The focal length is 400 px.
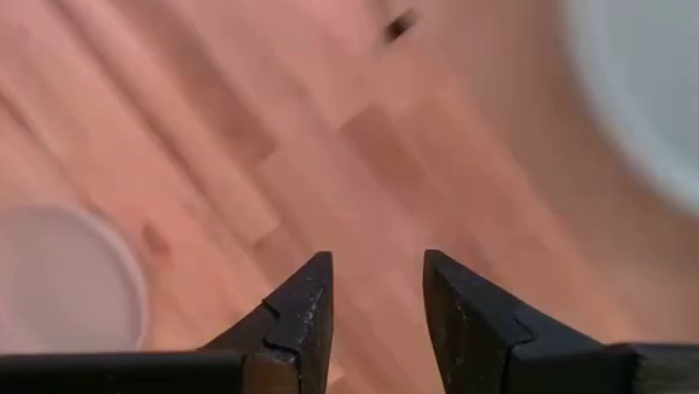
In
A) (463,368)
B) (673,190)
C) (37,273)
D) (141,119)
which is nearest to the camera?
(463,368)

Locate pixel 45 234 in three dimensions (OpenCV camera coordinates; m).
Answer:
(-0.293, 0.036, 0.377)

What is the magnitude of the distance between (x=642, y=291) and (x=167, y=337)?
41.1 centimetres

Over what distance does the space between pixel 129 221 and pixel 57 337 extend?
0.517ft

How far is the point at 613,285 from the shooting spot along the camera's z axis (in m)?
0.311

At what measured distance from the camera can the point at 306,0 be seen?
0.305 meters

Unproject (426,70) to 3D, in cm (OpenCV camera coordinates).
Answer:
(5.7, -9.5, 30.2)

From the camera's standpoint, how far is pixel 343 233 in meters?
0.335

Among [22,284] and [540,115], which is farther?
[22,284]

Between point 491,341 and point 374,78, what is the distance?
0.877 feet

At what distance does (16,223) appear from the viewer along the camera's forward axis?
1.246ft

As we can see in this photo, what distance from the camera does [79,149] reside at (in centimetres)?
35.7

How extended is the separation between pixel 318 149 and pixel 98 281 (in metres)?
0.253

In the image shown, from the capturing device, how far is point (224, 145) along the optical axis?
33.6 cm

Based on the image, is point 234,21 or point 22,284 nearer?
point 234,21

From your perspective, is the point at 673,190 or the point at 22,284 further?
the point at 22,284

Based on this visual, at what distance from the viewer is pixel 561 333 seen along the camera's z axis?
6.4 cm

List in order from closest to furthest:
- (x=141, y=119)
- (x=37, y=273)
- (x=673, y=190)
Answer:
1. (x=673, y=190)
2. (x=141, y=119)
3. (x=37, y=273)

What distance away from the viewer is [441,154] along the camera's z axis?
0.312m

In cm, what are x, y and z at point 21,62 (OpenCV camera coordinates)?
(-29.2, -11.9, 34.9)

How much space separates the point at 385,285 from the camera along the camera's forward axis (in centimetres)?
33.8

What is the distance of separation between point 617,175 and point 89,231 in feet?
1.471

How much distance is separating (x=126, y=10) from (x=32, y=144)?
156 millimetres
